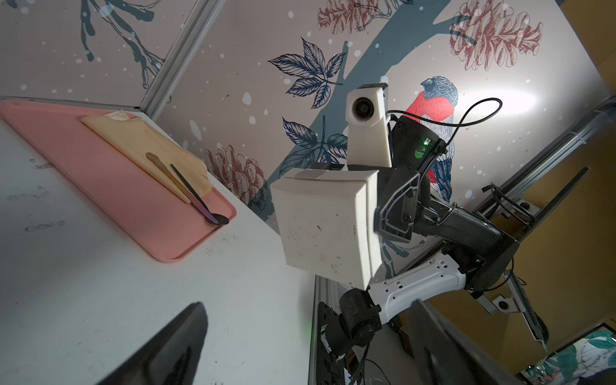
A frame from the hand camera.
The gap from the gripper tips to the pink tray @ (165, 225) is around 0.424 meters.
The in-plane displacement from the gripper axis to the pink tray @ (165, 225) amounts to 0.273 meters left and 0.161 meters down.
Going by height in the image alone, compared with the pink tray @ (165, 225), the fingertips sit lower.
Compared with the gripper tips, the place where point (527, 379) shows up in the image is lower.
